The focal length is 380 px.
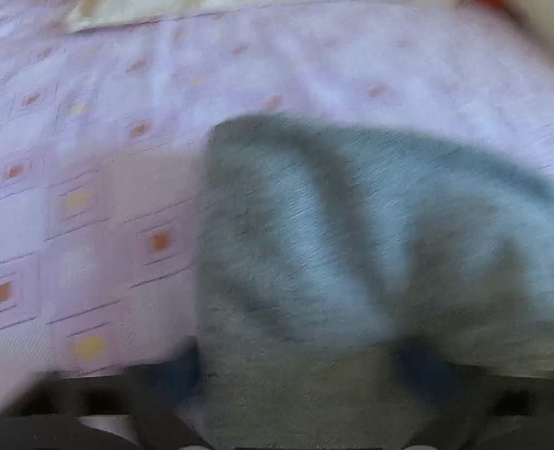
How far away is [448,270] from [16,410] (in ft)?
0.481

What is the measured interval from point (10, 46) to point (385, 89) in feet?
1.188

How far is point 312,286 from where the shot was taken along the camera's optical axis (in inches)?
4.95

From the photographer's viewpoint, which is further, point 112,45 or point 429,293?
point 112,45

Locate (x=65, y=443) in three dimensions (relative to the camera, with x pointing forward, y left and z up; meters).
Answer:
(0.055, 0.040, -0.039)

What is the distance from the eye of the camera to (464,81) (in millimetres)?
316

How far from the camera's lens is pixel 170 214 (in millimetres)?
176

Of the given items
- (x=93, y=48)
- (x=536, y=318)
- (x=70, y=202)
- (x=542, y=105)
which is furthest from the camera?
(x=542, y=105)

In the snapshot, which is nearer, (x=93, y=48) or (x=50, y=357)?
(x=50, y=357)

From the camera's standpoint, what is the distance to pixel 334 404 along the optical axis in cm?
11.4

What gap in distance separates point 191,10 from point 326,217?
0.304 meters

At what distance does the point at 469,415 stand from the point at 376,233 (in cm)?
7.9

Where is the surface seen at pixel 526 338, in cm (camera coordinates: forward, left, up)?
(12.4, -9.8, -4.4)

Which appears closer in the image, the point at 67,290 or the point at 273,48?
the point at 67,290

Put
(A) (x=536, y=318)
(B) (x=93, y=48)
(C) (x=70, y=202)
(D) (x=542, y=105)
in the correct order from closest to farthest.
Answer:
(A) (x=536, y=318) < (C) (x=70, y=202) < (B) (x=93, y=48) < (D) (x=542, y=105)

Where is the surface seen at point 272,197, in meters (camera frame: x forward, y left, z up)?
(0.134, 0.001, 0.010)

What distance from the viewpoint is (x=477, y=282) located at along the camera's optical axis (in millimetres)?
136

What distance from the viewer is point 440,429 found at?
0.203ft

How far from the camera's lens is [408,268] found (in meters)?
0.135

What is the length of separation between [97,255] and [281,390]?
101 millimetres

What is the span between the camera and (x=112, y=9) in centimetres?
31.4

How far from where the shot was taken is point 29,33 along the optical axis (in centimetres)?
30.4

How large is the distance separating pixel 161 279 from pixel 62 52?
25.6cm
